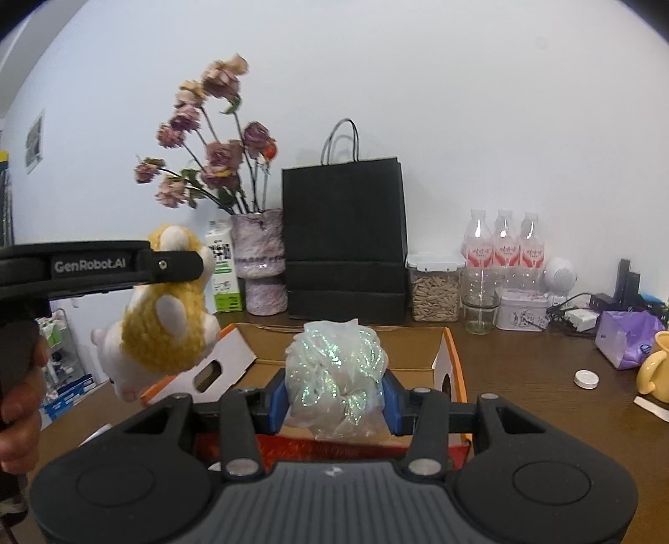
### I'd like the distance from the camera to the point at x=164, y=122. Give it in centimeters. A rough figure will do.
77

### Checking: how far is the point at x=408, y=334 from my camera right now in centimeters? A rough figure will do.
43

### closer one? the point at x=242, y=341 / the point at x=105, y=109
point at x=242, y=341

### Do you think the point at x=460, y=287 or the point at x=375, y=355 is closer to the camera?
point at x=375, y=355

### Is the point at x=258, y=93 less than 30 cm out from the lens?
no

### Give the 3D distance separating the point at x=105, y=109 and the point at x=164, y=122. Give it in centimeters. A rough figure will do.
44

